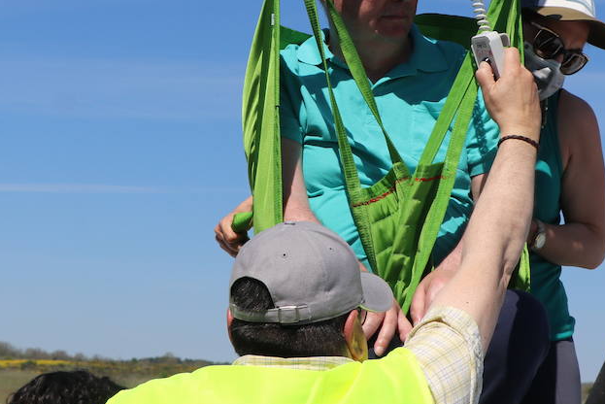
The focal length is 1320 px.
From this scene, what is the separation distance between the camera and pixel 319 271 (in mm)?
2586

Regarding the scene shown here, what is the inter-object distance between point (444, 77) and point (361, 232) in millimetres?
604

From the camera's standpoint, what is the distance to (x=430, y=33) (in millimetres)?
4143

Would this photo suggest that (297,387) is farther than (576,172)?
No

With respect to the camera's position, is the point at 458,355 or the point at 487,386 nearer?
the point at 458,355

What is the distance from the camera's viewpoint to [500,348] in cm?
339

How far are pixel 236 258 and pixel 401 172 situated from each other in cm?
91

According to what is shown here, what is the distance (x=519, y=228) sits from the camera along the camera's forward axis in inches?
113

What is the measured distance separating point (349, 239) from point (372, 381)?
1242 millimetres

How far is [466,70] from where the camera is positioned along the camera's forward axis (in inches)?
137

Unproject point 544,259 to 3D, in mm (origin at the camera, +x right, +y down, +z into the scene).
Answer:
(706, 168, 3856)

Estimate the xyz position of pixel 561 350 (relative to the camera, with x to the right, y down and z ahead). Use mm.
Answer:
(750, 427, 3836)

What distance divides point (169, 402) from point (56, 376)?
1.80 m

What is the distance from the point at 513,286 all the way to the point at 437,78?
0.67 metres

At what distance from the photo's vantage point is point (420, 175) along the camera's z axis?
3.48 metres

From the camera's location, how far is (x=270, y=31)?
365 cm

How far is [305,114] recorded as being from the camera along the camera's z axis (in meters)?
3.77

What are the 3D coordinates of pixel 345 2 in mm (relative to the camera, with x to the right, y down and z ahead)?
(124, -580, 3802)

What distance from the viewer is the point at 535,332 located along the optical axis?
3.44 metres

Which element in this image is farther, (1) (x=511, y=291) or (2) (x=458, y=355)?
(1) (x=511, y=291)

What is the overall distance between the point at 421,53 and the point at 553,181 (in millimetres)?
532
